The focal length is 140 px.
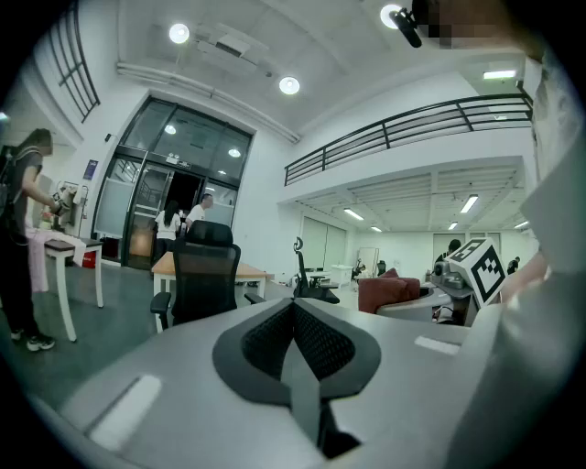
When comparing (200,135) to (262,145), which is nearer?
(200,135)

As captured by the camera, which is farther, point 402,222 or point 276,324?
point 402,222

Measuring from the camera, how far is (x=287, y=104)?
3019mm

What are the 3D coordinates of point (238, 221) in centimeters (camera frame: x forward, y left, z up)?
(335.5, 139.9, 28.1)

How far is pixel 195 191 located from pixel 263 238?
6.939 ft

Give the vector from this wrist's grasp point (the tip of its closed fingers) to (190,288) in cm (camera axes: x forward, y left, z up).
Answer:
(66.0, 70.0, -32.2)

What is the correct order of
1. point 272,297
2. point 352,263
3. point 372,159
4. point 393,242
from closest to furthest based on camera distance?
point 372,159
point 272,297
point 393,242
point 352,263

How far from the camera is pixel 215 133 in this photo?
10.251ft

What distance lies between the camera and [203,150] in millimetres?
2968

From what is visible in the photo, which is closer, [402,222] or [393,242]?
[402,222]

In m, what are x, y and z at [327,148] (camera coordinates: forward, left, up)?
(3.148, -0.843, 2.113)

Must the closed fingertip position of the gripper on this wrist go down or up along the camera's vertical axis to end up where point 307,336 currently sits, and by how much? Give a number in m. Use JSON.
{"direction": "down", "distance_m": 0.020}

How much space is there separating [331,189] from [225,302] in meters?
2.770

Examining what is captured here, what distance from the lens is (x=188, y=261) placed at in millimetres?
803

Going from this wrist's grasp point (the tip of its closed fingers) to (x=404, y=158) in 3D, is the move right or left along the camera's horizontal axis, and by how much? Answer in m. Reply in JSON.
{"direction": "right", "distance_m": 1.697}

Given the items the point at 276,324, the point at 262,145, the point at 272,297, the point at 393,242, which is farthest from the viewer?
the point at 393,242

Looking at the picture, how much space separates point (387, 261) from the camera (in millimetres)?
5192

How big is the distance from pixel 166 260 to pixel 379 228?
6424 mm

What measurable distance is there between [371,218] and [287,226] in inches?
117.14

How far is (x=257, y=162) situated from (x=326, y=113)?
2.436 m

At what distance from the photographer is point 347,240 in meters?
6.175

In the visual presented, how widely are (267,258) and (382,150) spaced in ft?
11.881

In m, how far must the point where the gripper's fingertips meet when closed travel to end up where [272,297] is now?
2.868

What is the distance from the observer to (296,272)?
174.43 inches

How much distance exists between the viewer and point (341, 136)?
2.806m

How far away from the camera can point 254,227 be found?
141.52 inches

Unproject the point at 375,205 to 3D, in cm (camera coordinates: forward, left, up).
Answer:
(369.8, -240.7, 78.5)
